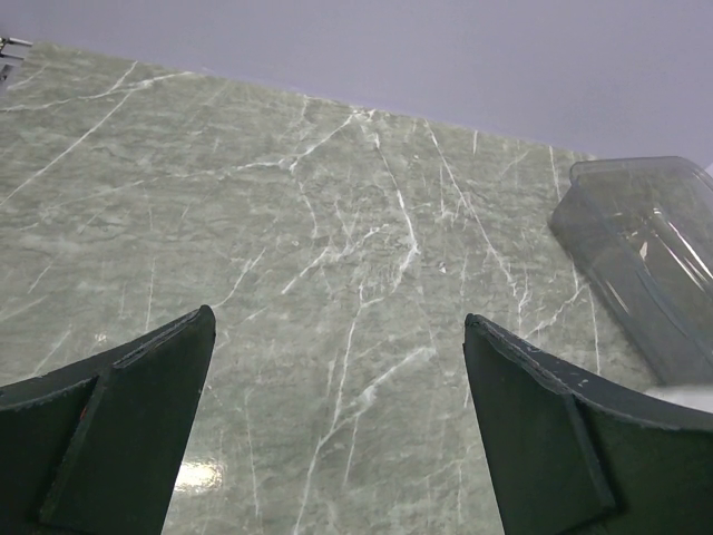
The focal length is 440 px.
Roughly how much farther back than the spot at pixel (x=182, y=268) is the spot at pixel (x=246, y=190) (inches)? 3.1
Roughly how much farther back than the spot at pixel (x=224, y=368) is the spot at pixel (x=155, y=210) (inches)? 2.7
Roughly how much farther back than the spot at pixel (x=48, y=182) is the spot at pixel (x=516, y=273) (inches)? 4.9
Give me the range from the camera to the spot at pixel (x=357, y=450). [inches] 14.8
Please compute the straight-line distance between the spot at pixel (x=182, y=268) and the spot at pixel (x=357, y=450). [inches] 9.3
